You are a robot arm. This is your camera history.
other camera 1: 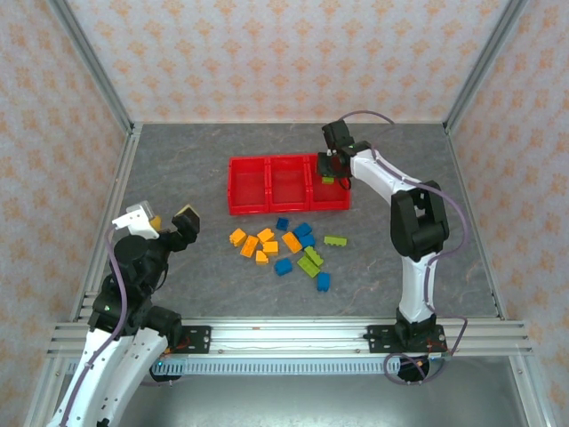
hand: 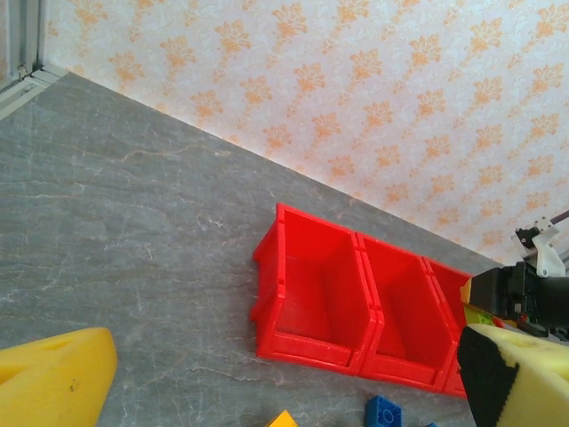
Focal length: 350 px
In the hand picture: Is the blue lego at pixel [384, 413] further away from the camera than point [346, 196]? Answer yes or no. no
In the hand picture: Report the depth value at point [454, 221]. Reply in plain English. Approximately 31.3 in.
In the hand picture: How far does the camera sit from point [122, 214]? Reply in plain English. 16.6 in, roughly.
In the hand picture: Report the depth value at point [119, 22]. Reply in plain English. About 21.5 in from the camera.
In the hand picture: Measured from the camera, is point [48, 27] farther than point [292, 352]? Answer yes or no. yes
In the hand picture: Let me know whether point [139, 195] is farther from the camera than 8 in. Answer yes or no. yes
